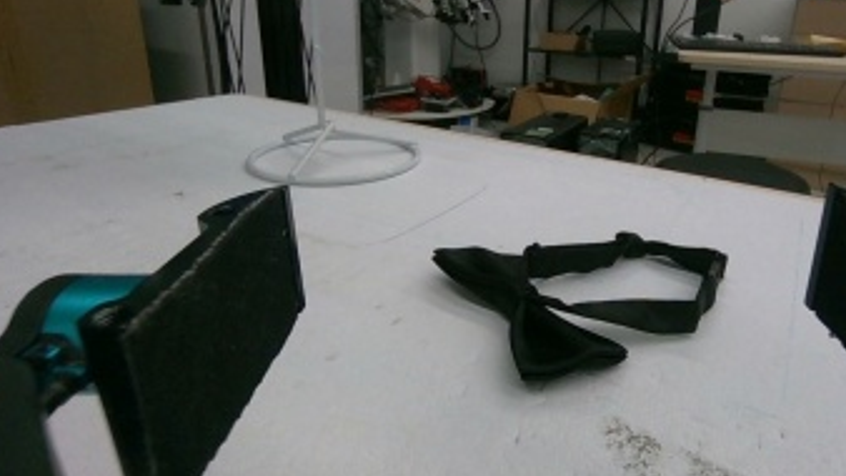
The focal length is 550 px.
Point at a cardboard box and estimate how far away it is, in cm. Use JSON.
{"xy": [604, 101], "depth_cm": 261.0}
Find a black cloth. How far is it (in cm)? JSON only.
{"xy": [556, 349], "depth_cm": 20.0}
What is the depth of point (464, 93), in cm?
331.9
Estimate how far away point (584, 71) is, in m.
3.360
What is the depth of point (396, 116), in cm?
293.4
